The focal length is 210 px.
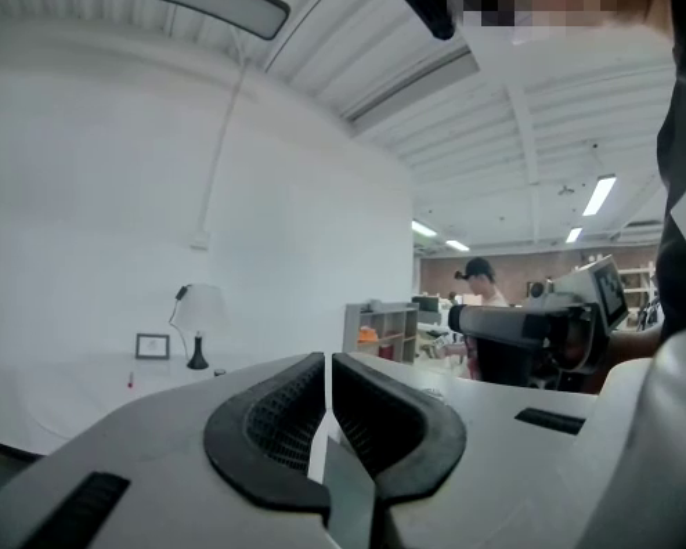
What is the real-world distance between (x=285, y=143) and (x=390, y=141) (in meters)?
1.068

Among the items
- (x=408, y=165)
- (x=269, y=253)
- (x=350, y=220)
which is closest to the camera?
(x=269, y=253)

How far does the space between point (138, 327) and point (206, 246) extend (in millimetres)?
430

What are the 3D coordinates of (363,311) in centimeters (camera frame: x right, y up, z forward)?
(13.7, -25.4, 141.7)

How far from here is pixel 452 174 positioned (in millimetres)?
2024

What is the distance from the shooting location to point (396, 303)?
1.721 meters

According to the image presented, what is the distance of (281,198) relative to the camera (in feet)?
3.331

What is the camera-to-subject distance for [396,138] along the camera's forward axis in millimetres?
1597

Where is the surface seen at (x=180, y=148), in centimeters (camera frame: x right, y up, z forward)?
(-70.8, 54.6, 65.6)

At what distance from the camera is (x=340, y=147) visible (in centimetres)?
131.9

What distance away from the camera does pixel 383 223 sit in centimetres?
162.0

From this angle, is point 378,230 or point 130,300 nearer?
point 130,300

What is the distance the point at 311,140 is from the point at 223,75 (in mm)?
663

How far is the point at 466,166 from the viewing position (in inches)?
72.95

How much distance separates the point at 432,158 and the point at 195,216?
80.88 inches

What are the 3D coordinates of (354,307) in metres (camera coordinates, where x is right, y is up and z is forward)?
(0.077, -0.216, 1.357)

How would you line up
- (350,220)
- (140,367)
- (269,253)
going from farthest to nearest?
(350,220) → (269,253) → (140,367)

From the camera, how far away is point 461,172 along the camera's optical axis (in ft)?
6.437

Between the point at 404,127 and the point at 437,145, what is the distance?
1.295 feet

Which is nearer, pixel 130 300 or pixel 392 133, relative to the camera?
pixel 130 300

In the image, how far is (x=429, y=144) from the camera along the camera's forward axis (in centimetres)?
162.8

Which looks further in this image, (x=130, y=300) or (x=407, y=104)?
(x=407, y=104)

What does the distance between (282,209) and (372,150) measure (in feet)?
3.489
